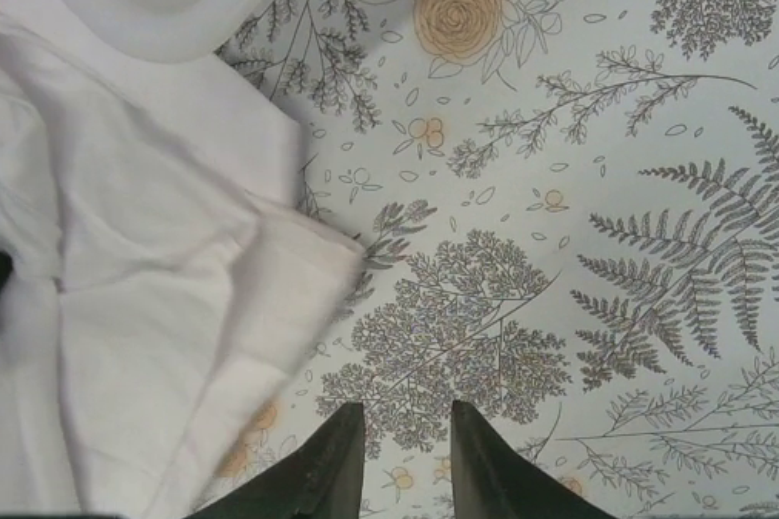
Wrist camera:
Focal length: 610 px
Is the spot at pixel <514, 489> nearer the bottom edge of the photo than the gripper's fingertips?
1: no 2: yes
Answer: 2: yes
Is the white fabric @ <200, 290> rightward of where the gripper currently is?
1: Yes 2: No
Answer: 2: No
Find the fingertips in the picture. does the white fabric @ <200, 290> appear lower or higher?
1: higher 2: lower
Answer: 1: higher
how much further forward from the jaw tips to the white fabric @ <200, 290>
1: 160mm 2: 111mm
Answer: 1: 160mm
